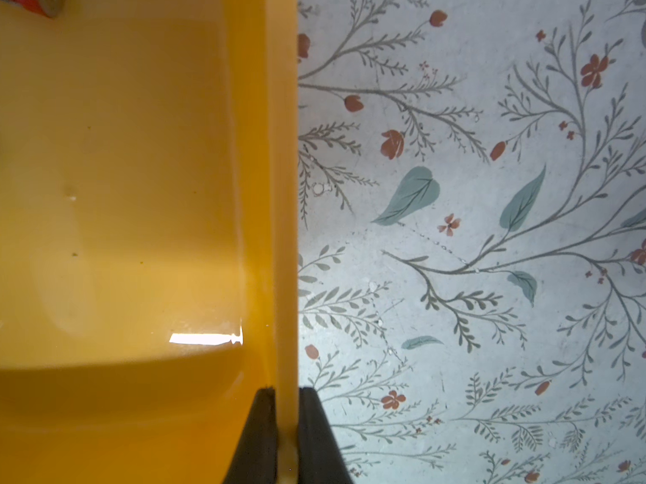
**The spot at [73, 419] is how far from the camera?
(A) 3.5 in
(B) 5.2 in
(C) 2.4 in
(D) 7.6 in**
B

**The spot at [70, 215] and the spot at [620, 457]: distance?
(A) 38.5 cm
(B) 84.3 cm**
A

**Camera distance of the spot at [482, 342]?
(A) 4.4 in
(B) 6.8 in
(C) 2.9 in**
B

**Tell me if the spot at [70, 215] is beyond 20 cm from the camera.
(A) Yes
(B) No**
B

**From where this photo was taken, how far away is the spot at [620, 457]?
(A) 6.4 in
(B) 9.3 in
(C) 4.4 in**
B

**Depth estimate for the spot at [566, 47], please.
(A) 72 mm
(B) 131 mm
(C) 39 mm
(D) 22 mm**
B

